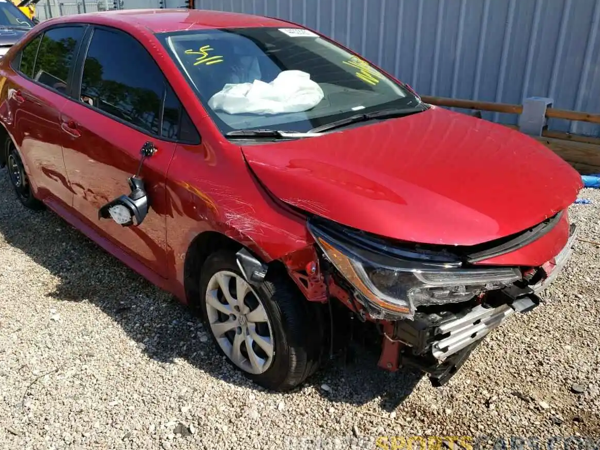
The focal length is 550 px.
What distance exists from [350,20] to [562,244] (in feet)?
21.3

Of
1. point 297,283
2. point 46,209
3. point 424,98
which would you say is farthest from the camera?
point 424,98

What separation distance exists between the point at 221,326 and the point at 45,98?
7.85 ft

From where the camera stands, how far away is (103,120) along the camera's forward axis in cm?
340

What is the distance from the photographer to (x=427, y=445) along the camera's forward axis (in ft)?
8.25

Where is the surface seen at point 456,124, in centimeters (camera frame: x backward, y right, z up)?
(-330, 94, 60)

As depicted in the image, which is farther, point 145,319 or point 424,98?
point 424,98

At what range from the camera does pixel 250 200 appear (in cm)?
253

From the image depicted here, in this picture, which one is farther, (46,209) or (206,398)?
(46,209)

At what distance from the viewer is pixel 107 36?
3.58m

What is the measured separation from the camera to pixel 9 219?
5102mm

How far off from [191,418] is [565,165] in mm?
2357

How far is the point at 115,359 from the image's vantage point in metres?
3.12

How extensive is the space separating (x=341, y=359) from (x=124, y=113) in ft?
6.33

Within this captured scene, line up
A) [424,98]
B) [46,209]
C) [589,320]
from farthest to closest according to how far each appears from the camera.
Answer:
1. [424,98]
2. [46,209]
3. [589,320]

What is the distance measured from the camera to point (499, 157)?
2.80 metres

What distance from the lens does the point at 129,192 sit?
3189mm

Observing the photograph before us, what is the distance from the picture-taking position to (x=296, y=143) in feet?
9.06

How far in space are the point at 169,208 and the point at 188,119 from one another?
49cm

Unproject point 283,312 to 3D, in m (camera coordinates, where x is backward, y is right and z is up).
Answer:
(-2.52, -0.07, -0.41)

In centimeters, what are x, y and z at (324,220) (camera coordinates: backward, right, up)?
(-235, 11, 2)

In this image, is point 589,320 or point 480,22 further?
point 480,22

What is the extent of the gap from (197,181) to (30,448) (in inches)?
58.0
